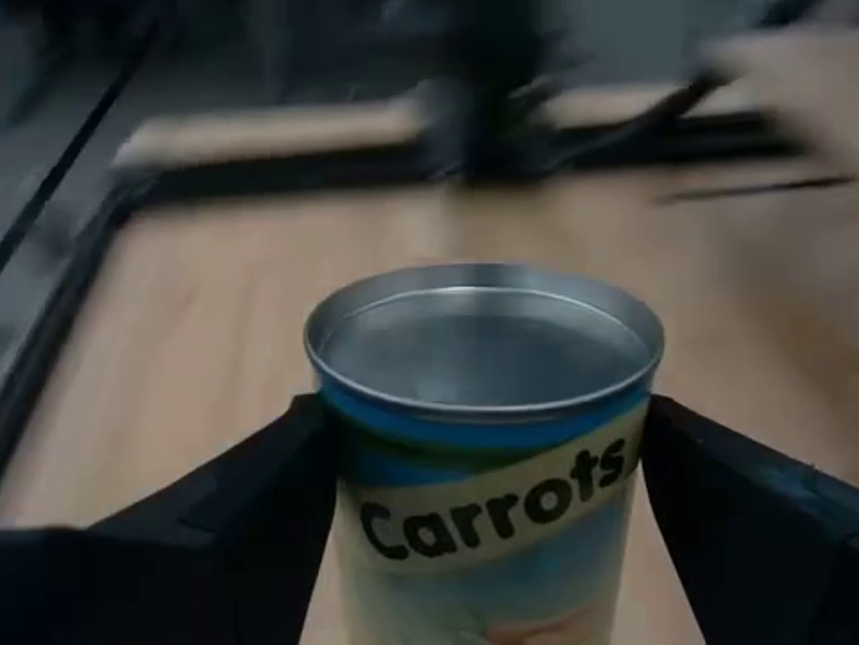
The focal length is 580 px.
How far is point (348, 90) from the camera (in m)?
2.757
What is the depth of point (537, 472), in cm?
8.8
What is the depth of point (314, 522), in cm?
8.7
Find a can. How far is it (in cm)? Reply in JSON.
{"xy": [482, 447], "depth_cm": 8.6}
